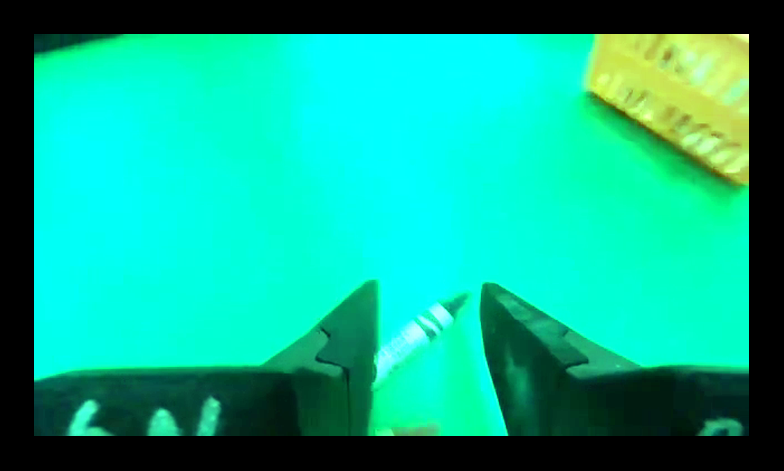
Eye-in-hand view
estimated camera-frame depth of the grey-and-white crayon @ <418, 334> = 12.1 cm
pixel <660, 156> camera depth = 17.1 cm
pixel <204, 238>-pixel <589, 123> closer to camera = pixel <204, 238>
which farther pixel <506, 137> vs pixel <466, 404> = pixel <506, 137>
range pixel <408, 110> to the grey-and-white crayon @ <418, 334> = 11.7 cm
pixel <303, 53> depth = 21.0 cm
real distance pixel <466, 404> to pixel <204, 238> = 11.6 cm
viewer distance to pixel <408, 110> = 18.6 cm
